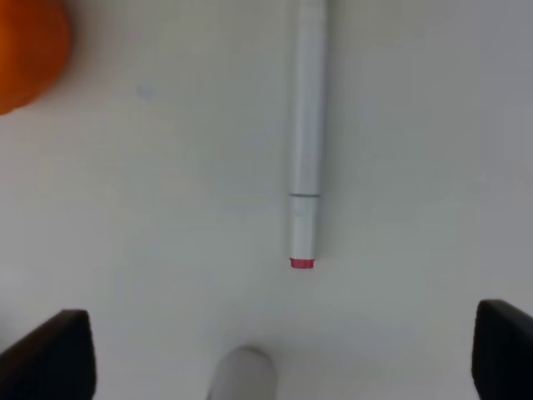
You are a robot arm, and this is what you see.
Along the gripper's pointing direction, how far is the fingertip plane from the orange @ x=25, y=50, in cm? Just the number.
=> 11.8
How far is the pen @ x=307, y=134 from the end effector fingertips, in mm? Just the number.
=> 145
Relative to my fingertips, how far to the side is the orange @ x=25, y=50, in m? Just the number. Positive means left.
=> 0.097
